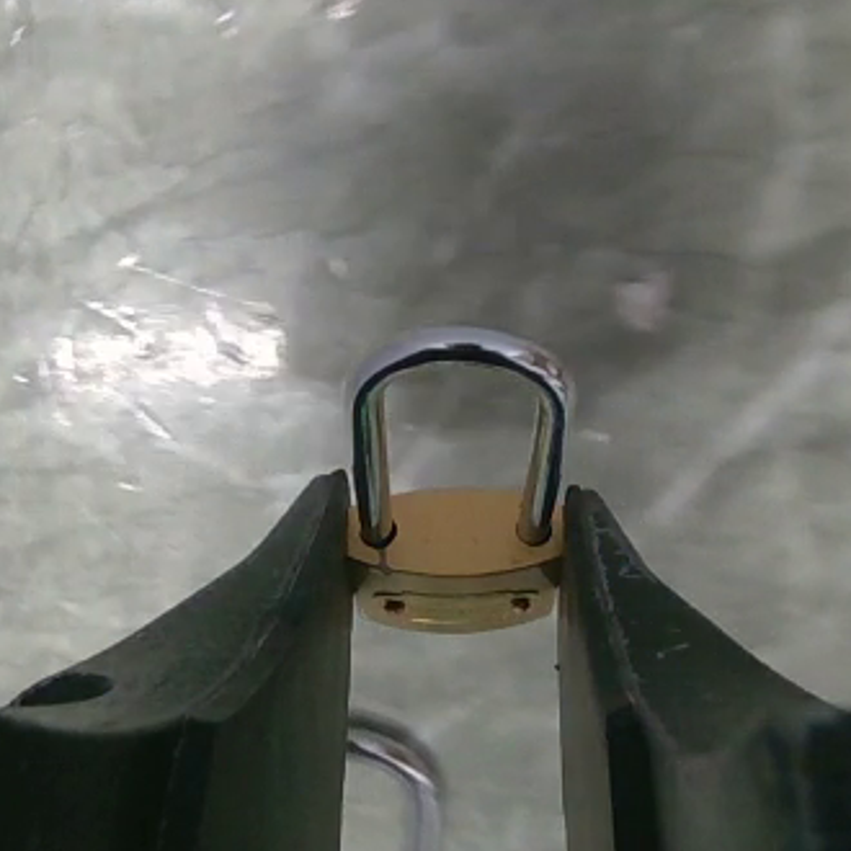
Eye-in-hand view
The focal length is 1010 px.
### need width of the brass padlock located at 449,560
2.9 centimeters

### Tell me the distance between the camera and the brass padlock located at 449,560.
Roughly 14.0 centimeters from the viewpoint.

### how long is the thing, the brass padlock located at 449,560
Around 4.4 centimeters, longest side.

